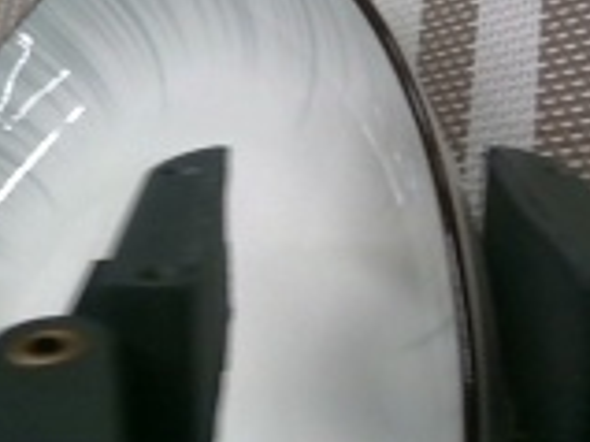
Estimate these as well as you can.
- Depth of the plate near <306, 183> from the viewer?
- 5.5 inches
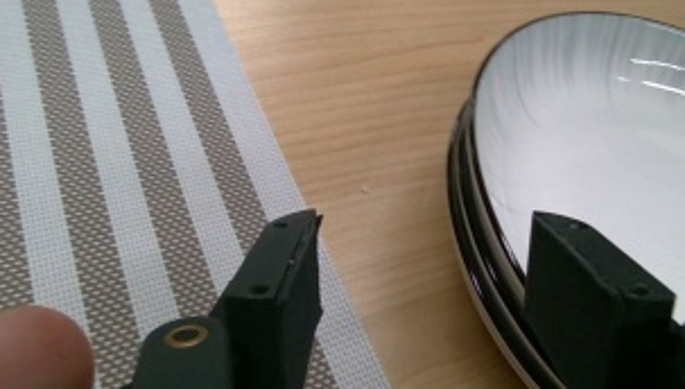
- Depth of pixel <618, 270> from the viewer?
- 2.9 inches
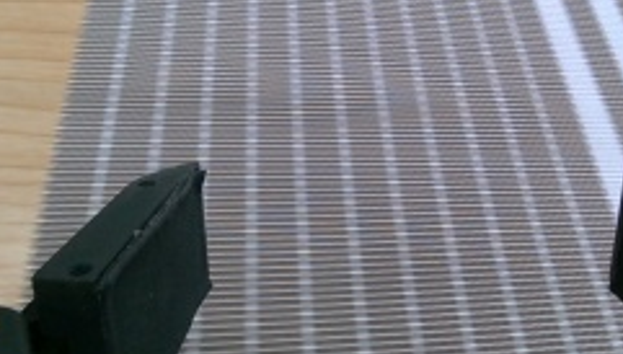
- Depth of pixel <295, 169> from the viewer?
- 6.0 inches
